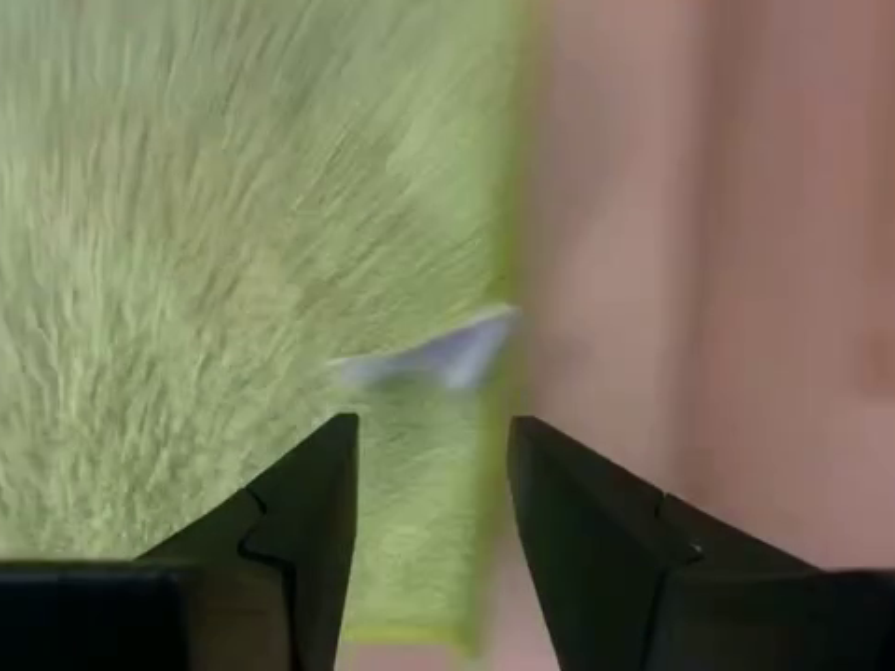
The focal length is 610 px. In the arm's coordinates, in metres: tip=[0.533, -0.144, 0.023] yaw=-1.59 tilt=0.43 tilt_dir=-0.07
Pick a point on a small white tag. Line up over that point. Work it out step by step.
Small white tag: pixel (433, 355)
Spot straight below the gripper: (438, 440)
Error right in the picture: about -0.001 m
Error up in the picture: about 0.018 m
Picture right, in the arm's axes = (cos(yaw), sin(yaw)) = (cos(-1.59), sin(-1.59)) = (-0.019, -1.000)
Picture up, in the arm's axes = (-sin(yaw), cos(yaw)) = (1.000, -0.019)
Move = error right * picture right + error up * picture up = -0.001 * (-0.019, -1.000) + 0.018 * (1.000, -0.019) = (0.018, 0.001) m
Target = tip + move = (0.533, -0.144) + (0.018, 0.001) = (0.551, -0.143) m
Length of the move = sqrt(0.018^2 + 0.001^2) = 0.018 m
Lined up before moving (within 0.02 m)? 0.018 < 0.02, so yes
